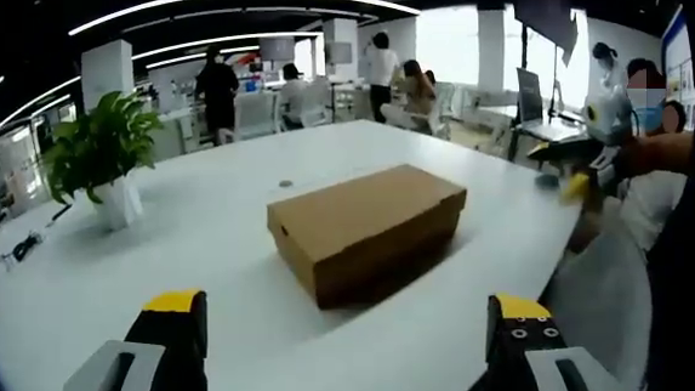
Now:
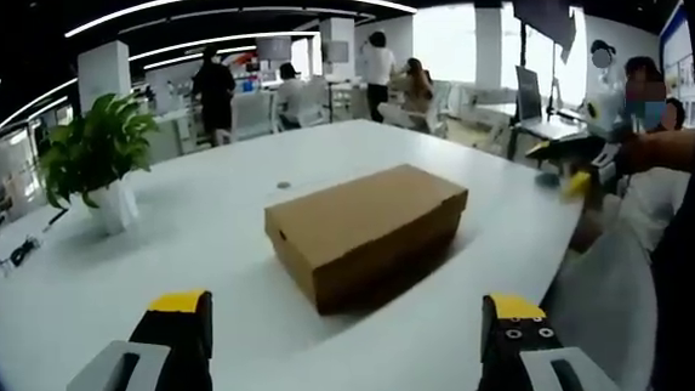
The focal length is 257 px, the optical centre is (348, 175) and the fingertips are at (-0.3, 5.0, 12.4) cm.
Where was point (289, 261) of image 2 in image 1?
[290, 257]
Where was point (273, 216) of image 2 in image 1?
[275, 213]
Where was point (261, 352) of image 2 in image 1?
[261, 347]
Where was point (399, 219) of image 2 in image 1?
[397, 216]
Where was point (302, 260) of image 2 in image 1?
[303, 255]
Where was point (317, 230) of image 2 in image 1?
[318, 226]
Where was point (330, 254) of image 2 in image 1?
[330, 249]
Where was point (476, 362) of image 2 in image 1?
[480, 361]
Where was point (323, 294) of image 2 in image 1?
[322, 289]
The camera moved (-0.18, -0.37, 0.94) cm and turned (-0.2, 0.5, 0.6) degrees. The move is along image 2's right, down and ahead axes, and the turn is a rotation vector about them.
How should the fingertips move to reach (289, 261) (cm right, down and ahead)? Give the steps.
Match in image 1: (290, 257)
Lens distortion: small
Without the rotation = (290, 257) rotated by (0.2, -0.5, -0.6) degrees = (289, 257)
Shift in y = 257 − 261 = -4 px, too small to triangulate
Depth by eye ≈ 33.4 cm
Right of the camera ≈ -8.1 cm
Down from the camera ≈ 11.8 cm
Offset = (right, down, depth) − fingertips = (-8.1, 11.8, 33.4) − (-0.3, 5.0, 12.4) = (-7.8, 6.8, 21.0) cm
Between the fingers? no
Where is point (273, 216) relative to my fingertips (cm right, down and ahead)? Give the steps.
Match in image 1: (275, 213)
Lens distortion: small
Without the rotation = (275, 213) rotated by (0.2, -0.5, -0.6) degrees = (273, 213)
Shift in y = 213 − 216 = -3 px, too small to triangulate
Depth by eye ≈ 35.2 cm
Right of the camera ≈ -10.7 cm
Down from the camera ≈ 5.8 cm
Offset = (right, down, depth) − fingertips = (-10.7, 5.8, 35.2) − (-0.3, 5.0, 12.4) = (-10.4, 0.8, 22.8) cm
Between the fingers? no
